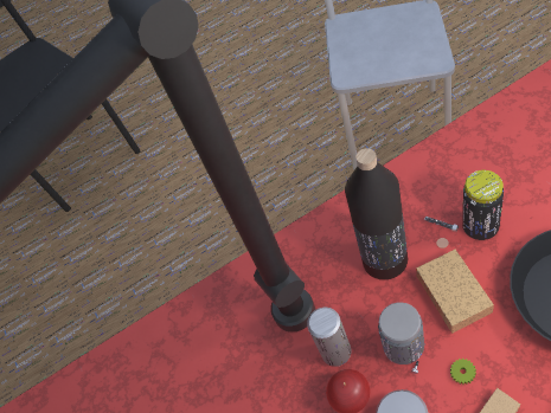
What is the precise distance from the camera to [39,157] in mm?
628

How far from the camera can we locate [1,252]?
2.601 meters

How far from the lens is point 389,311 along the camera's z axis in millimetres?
940

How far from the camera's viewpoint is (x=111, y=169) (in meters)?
2.735

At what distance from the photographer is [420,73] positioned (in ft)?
6.540

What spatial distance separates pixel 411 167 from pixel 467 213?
0.219 m

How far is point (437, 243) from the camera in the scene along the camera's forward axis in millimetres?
1106

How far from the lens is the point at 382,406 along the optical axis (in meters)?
0.926

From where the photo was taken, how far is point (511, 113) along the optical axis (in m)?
1.248

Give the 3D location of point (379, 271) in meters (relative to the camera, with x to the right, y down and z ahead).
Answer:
(0.193, 0.120, 1.069)

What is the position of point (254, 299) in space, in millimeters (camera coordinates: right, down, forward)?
(-37, 178, 1139)

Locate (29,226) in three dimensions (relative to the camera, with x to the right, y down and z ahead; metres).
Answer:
(-1.008, 0.085, 2.651)

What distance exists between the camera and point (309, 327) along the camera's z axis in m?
0.931
